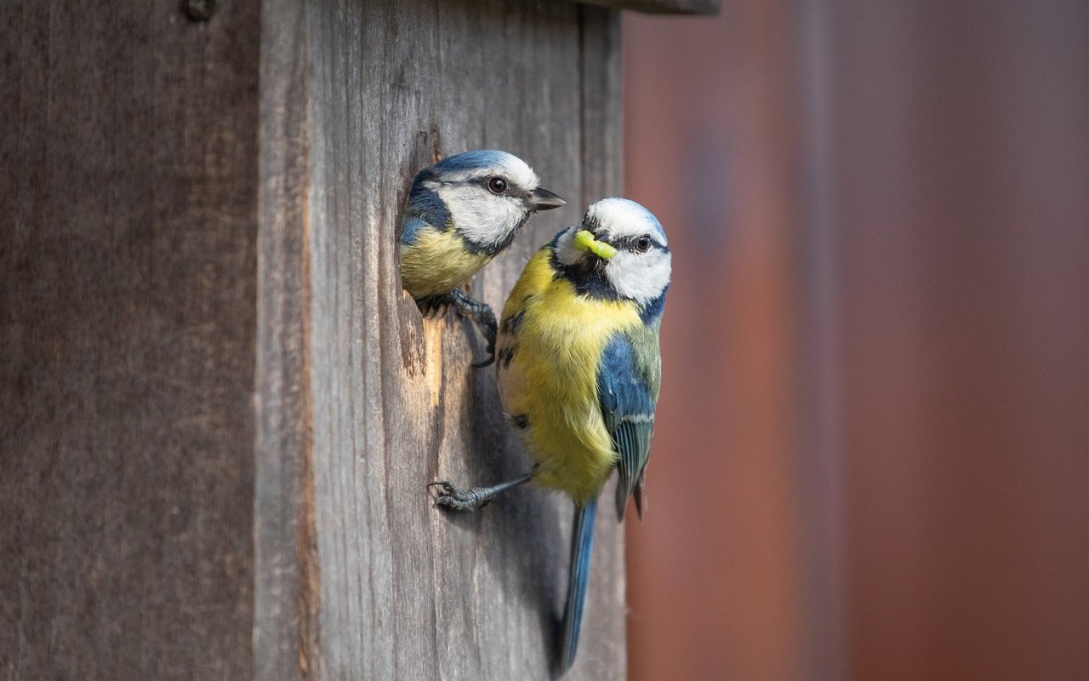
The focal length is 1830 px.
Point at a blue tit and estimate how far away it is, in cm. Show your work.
Location: (583, 372)
Edge pixels: (560, 666), (609, 198)
Size in the image = √((609 - 560)² + (666 - 198)²) = 471 px
True size ≈ 11.2 cm
Depth = focal length · true size / size in the image = 1830 · 11.2 / 471 = 43.5 cm
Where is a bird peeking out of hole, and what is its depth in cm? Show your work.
Location: (464, 229)
Edge pixels: (427, 314), (498, 152)
Size in the image = √((498 - 427)² + (314 - 152)²) = 177 px
True size ≈ 4.0 cm
Depth = focal length · true size / size in the image = 1830 · 4.0 / 177 = 41.4 cm
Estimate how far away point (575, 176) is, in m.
0.467
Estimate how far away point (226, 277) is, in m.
0.359
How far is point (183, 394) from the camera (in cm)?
36.1
